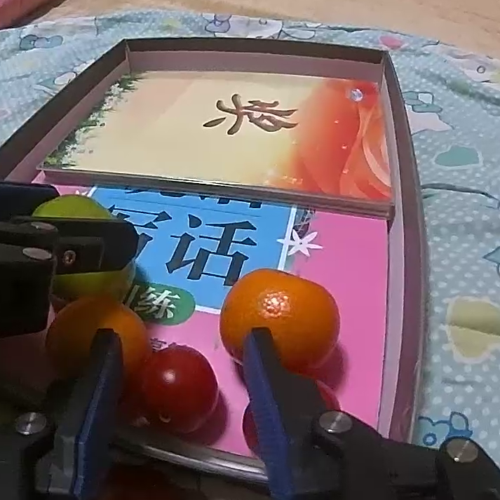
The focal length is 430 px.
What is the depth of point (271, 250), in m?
0.195
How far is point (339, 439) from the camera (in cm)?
7.2
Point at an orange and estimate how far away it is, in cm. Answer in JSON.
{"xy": [298, 309], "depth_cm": 13.1}
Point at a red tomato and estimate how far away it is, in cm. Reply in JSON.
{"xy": [177, 379], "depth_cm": 12.6}
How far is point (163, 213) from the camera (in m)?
0.222
